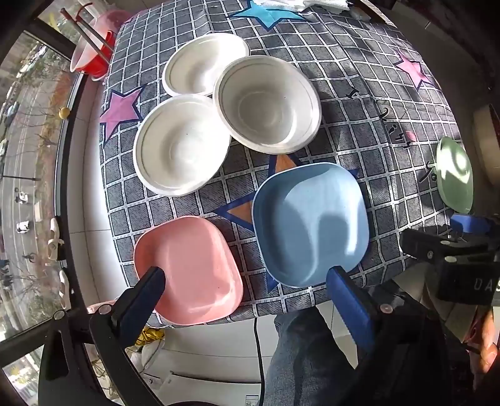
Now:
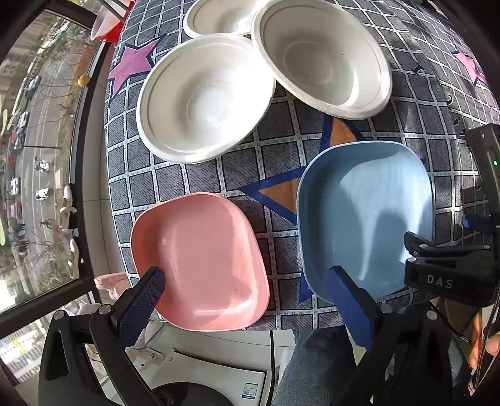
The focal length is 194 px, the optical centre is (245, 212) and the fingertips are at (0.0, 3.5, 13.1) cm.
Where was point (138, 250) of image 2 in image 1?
[139, 265]
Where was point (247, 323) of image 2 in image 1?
[230, 311]
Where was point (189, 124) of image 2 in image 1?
[173, 165]
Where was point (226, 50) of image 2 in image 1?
[196, 107]
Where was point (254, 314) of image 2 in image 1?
[235, 304]
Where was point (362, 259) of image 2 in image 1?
[312, 253]
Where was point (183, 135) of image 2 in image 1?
[169, 174]
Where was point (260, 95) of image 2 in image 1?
[221, 143]
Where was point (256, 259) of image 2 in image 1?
[230, 262]
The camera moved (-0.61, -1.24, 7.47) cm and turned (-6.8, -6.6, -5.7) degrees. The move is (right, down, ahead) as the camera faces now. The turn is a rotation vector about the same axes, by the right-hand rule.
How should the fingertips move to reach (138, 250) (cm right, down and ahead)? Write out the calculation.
Match in image 1: (139, 265)
Lens distortion: too large to triangulate
Depth: about 20.5 cm
Right of the camera: about -13.0 cm
Down from the camera: about 4.7 cm
Offset = (right, down, depth) - fingertips = (-13.0, 4.7, 20.5) - (0.0, 3.5, 13.1) = (-13.0, 1.2, 7.4) cm
If I closed now, would that point be between the fingertips? no
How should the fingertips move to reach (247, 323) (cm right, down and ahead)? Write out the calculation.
Match in image 1: (230, 311)
Lens distortion: large, but it has little effect on this depth
Corrected for the turn = (230, 311) rotated by (6.8, 6.6, 5.7) degrees = (244, 282)
Parallax in y = 282 - 323 = -41 px
Pixels from centre = 282 - 212 = 70 px
Depth = (focal length * move down - pixels from centre * move ahead) / parallax = (194 * (-1.24) - 70 * 7.47) / (-41) = (-240.56 - 522.9) / (-41) = -763.46 / (-41) = 18.6 cm
Right of the camera: about 0.2 cm
Down from the camera: about 12.2 cm
Offset = (right, down, depth) - fingertips = (0.2, 12.2, 18.6) - (0.0, 3.5, 13.1) = (0.2, 8.7, 5.5) cm
If I closed now, would that point be between the fingertips? no
